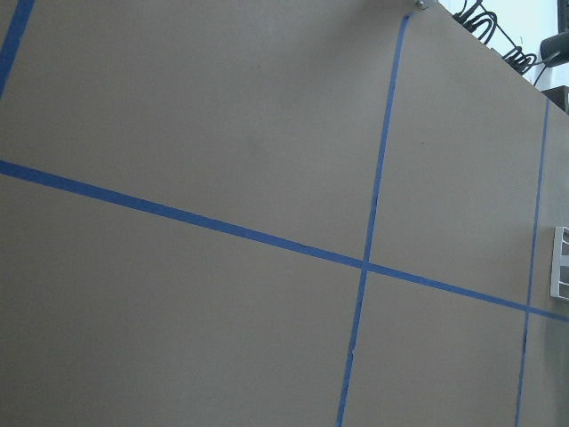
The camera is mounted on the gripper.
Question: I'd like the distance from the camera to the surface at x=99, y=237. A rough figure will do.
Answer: 34 cm

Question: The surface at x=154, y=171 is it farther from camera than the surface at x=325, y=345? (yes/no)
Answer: No

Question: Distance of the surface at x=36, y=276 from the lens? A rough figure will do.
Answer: 32 cm

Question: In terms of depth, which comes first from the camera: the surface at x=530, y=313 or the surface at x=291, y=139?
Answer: The surface at x=291, y=139

